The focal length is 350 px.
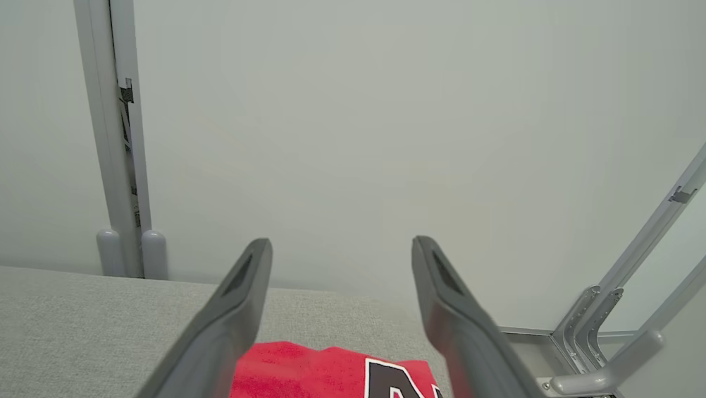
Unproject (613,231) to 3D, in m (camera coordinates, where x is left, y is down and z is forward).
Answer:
(-0.527, 0.066, 0.719)

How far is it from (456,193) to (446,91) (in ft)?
0.62

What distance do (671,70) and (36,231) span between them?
3.532ft

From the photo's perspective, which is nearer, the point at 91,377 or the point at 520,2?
the point at 91,377

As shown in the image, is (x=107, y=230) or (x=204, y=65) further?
(x=107, y=230)

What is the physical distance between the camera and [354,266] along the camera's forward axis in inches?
27.36

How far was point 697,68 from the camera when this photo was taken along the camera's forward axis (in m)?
0.55

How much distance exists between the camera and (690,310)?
614 millimetres

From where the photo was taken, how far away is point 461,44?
0.50 m

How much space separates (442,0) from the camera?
18.30 inches

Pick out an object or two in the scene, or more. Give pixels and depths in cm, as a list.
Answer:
- jersey [323,394]: 25.8 cm

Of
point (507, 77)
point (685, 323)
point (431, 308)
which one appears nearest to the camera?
point (431, 308)

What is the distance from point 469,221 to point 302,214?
0.31m

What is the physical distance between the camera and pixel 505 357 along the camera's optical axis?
6.8 cm

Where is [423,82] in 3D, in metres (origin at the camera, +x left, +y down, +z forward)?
(-0.106, -0.174, 0.519)

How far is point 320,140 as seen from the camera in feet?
1.80

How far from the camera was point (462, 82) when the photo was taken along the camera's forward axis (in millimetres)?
526

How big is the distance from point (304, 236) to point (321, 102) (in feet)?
0.83
